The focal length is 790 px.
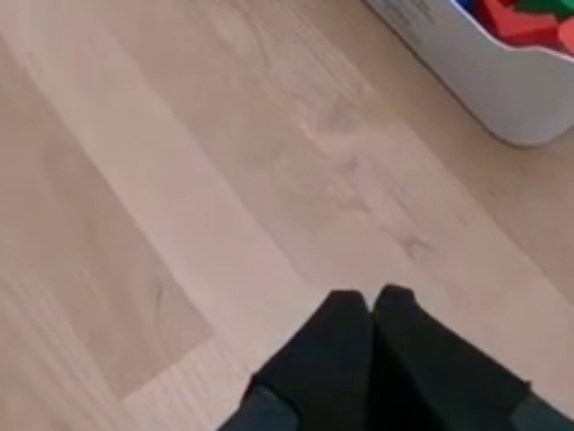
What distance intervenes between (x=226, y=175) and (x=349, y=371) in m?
0.30

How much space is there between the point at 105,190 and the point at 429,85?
175 mm

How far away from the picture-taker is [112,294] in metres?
0.34

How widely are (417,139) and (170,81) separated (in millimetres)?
129

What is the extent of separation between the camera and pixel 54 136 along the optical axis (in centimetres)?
37.7

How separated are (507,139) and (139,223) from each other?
18.7 cm

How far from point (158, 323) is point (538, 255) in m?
0.18

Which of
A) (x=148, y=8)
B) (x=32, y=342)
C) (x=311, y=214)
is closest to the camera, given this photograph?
(x=32, y=342)

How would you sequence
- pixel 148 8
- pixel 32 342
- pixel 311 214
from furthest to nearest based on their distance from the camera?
pixel 148 8 → pixel 311 214 → pixel 32 342

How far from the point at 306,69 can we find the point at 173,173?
0.301ft

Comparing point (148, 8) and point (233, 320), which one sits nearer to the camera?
point (233, 320)

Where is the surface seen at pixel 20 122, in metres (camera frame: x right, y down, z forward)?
(-0.129, -0.045, 0.379)

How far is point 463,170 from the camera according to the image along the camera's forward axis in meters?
0.39

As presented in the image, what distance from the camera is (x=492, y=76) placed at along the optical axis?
1.198ft

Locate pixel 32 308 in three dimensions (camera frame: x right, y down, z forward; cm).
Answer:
(-10.9, 4.0, 33.9)

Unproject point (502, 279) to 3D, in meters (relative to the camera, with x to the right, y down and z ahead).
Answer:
(0.100, 0.030, 0.364)

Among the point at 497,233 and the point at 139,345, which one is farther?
the point at 497,233

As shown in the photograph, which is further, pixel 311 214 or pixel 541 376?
pixel 311 214

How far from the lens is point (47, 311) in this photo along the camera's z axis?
1.114 ft

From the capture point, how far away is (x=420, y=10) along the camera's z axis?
38.5 cm

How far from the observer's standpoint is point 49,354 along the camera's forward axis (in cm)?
33.1

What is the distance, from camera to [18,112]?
38.2 cm

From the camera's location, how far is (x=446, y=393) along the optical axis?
0.07 m
